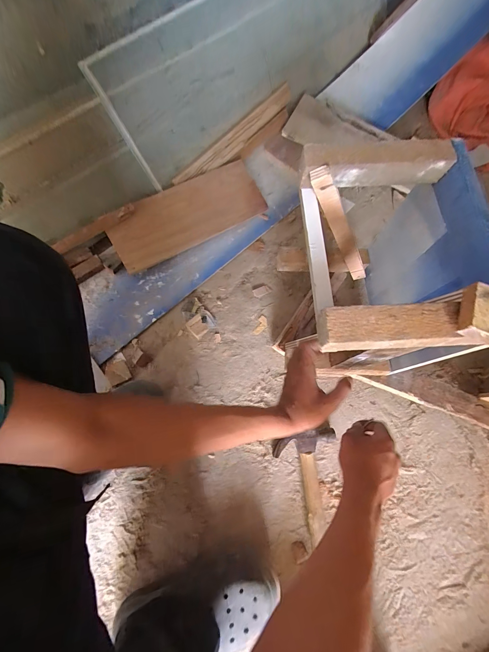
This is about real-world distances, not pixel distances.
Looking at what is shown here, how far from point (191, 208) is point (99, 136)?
9.03 inches

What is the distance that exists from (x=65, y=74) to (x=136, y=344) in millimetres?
513

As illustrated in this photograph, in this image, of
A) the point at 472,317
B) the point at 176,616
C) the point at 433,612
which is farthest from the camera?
the point at 433,612

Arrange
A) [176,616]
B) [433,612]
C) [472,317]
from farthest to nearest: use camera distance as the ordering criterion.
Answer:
[433,612] → [176,616] → [472,317]

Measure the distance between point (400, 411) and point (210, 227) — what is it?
60.3 cm

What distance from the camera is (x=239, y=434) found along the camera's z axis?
35.6 centimetres

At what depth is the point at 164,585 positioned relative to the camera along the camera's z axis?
1.522 feet

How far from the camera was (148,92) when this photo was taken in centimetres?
59.3

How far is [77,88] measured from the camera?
516mm

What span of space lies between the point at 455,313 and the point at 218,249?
51.3cm

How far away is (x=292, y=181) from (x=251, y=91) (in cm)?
27.6

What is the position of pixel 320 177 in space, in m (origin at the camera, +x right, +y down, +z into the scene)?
(0.100, -0.195, 0.361)

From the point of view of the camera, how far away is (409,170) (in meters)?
0.38

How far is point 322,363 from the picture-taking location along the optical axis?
527 mm

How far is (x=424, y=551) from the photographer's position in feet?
1.69

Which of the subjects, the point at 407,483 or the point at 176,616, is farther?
the point at 407,483

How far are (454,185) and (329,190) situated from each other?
6.50 inches

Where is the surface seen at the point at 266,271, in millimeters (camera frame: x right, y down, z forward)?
(56, -136, 688)

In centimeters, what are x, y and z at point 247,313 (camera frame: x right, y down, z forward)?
(0.6, -3.0, 64.5)

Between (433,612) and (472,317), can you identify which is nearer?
(472,317)

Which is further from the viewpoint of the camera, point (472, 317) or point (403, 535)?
point (403, 535)

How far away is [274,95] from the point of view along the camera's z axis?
0.77 meters

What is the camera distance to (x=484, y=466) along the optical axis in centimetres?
56.6
